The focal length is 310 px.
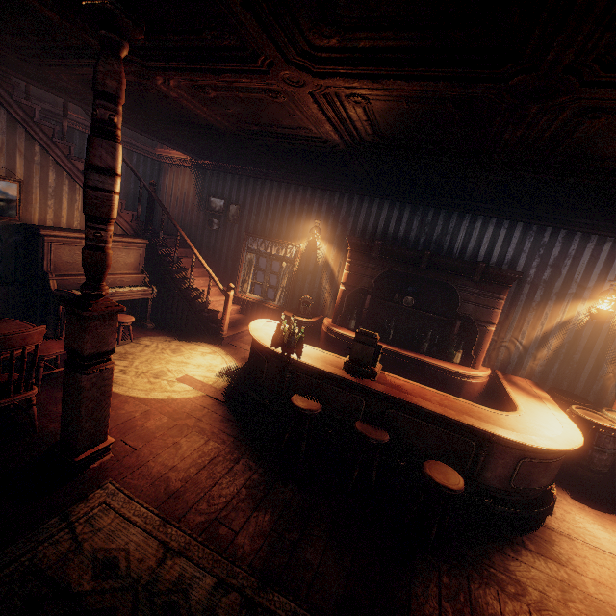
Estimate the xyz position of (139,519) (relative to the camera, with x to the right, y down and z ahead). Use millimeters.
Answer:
(-1446, 1809, 2637)

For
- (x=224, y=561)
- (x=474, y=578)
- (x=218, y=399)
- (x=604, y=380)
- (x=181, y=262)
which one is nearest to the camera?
(x=224, y=561)

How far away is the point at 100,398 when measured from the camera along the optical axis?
295 cm

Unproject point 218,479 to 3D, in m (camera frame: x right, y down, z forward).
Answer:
(-0.95, 1.81, 3.25)

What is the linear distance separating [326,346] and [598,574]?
463 cm

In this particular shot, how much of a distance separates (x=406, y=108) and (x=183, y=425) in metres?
4.31

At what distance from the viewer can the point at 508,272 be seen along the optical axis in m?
5.31

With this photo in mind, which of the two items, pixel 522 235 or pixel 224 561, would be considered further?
pixel 522 235

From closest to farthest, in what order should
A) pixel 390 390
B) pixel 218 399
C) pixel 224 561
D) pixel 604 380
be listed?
pixel 224 561 → pixel 390 390 → pixel 218 399 → pixel 604 380

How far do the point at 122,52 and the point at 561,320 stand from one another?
7.12m

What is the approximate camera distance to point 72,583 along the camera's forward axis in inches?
82.7

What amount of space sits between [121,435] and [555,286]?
712 cm

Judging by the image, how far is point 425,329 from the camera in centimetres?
637

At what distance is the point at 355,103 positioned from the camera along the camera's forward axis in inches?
115

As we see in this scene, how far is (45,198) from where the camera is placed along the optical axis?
17.3ft

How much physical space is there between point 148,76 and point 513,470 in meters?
6.10

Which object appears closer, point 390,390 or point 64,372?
point 64,372

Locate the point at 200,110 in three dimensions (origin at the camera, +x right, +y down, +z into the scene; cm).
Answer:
(-143, -264, 411)

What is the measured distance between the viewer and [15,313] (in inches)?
209

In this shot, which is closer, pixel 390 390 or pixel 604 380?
pixel 390 390

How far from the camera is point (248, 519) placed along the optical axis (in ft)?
9.49

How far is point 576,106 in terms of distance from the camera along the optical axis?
2209 mm

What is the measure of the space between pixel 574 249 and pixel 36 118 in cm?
906
